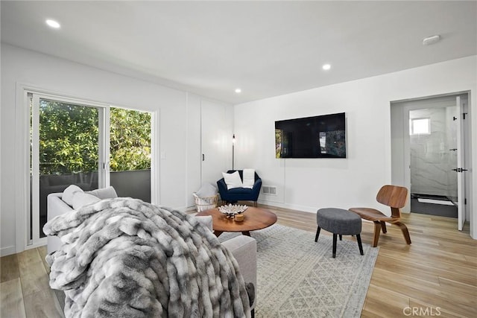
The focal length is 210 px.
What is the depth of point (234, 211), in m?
2.719
